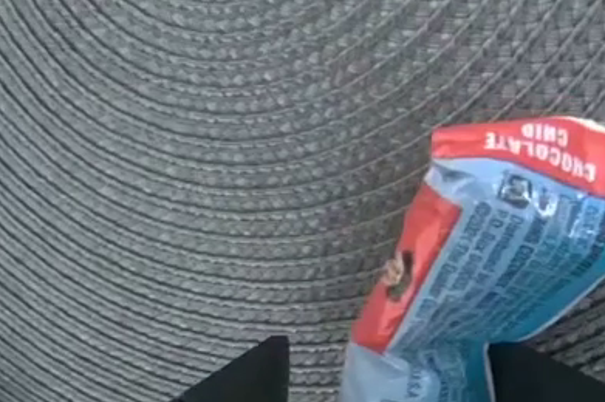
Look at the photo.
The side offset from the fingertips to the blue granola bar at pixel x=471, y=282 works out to 1.1 centimeters right.
